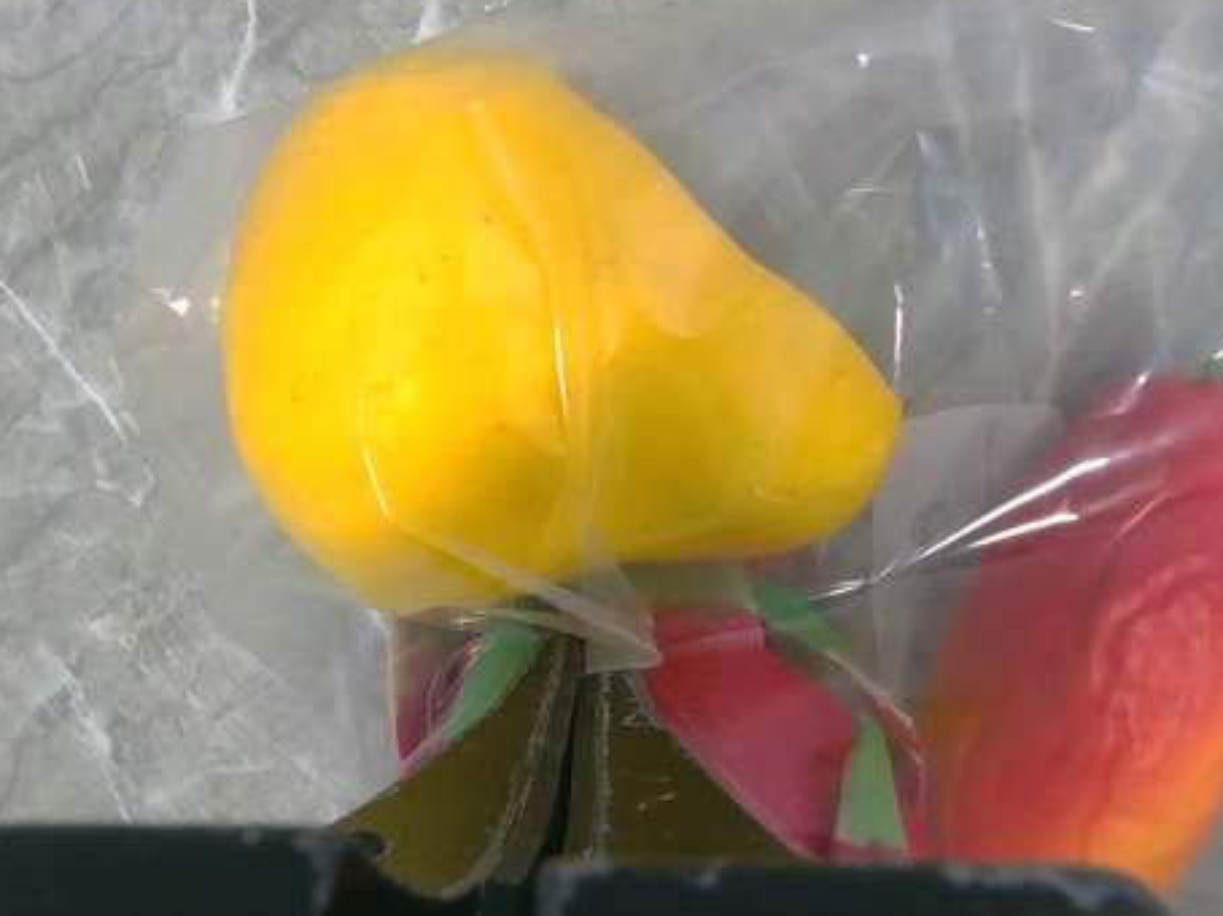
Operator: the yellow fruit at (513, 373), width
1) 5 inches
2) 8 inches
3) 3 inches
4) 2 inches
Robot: 3
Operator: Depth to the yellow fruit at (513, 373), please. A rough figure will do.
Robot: 5 inches
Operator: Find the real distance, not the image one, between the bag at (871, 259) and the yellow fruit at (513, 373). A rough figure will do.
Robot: 4 inches
